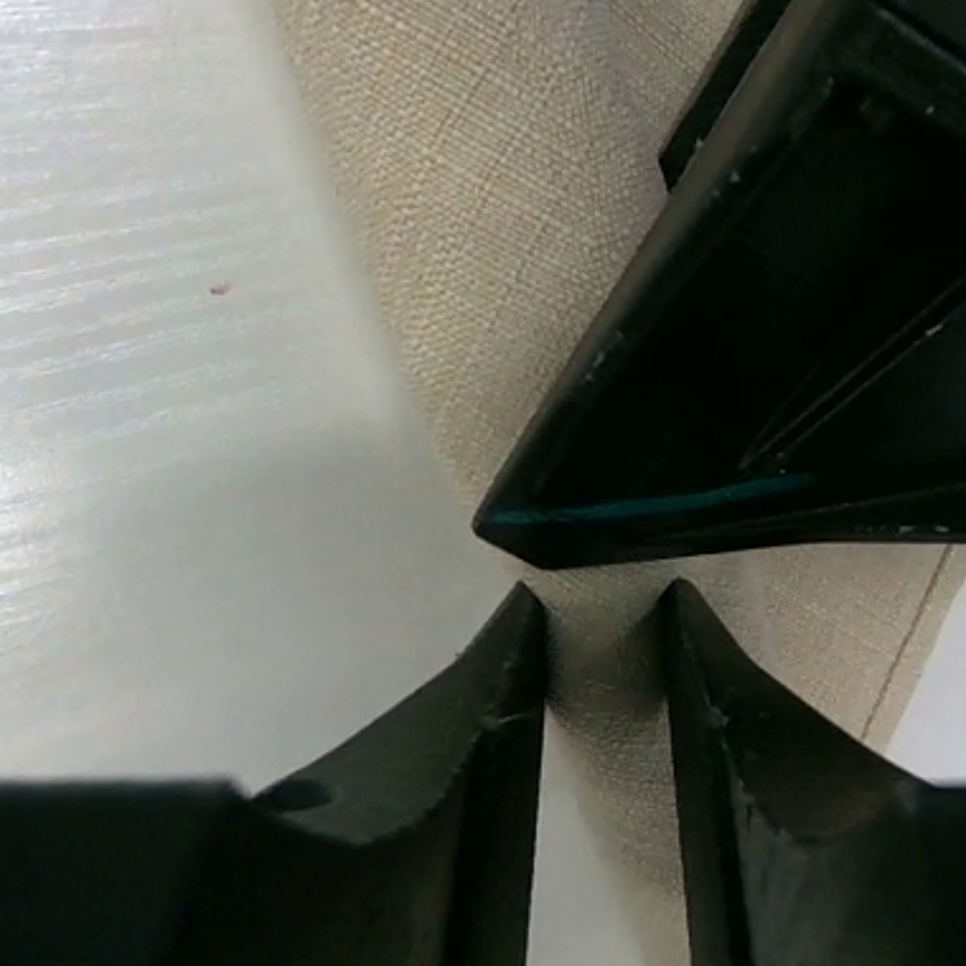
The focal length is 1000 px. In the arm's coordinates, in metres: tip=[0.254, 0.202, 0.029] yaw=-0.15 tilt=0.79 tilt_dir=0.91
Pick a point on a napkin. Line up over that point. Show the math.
Napkin: at (443, 148)
Spot straight below the gripper: (600, 593)
Gap right in the image ≈ -0.021 m
Gap up in the image ≈ 0.065 m
Image right, in the arm's axes = (cos(yaw), sin(yaw)) = (cos(-0.15), sin(-0.15)) = (0.989, -0.149)
Image up, in the arm's axes = (-sin(yaw), cos(yaw)) = (0.149, 0.989)
Move = gap right × image right + gap up × image up = -0.021 × (0.989, -0.149) + 0.065 × (0.149, 0.989) = (-0.011, 0.067) m
Target = tip + move = (0.254, 0.202) + (-0.011, 0.067) = (0.243, 0.269) m
Distance to move = √((-0.011)² + 0.067²) = 0.068 m
Lined up before moving (within 0.02 m)? 0.068 ≥ 0.02, so no
